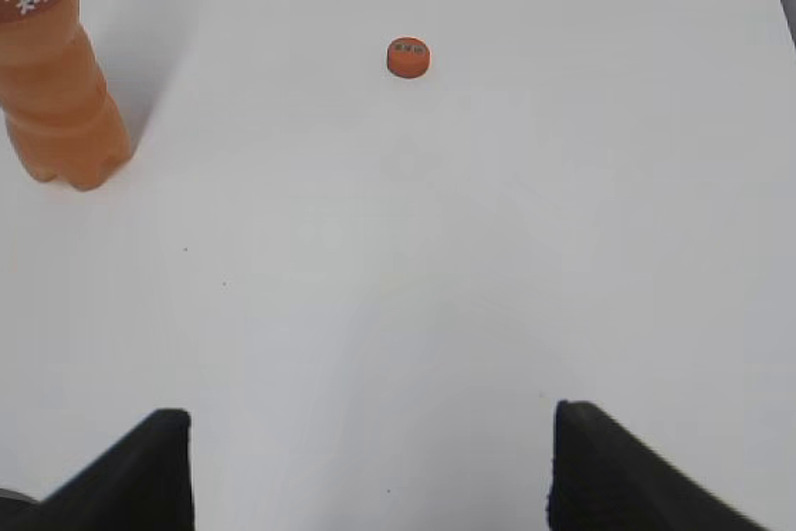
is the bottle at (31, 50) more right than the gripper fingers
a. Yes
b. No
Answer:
b.
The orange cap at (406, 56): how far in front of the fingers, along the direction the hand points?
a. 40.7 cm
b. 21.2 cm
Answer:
a.
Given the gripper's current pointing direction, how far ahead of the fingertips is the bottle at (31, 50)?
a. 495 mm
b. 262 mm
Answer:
b.
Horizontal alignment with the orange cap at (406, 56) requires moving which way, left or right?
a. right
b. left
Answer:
a.
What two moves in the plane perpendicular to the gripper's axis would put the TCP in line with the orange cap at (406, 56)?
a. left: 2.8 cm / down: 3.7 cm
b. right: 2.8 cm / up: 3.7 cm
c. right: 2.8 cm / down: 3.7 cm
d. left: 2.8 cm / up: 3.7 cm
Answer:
b.
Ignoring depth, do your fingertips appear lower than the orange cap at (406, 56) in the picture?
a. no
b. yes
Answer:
b.
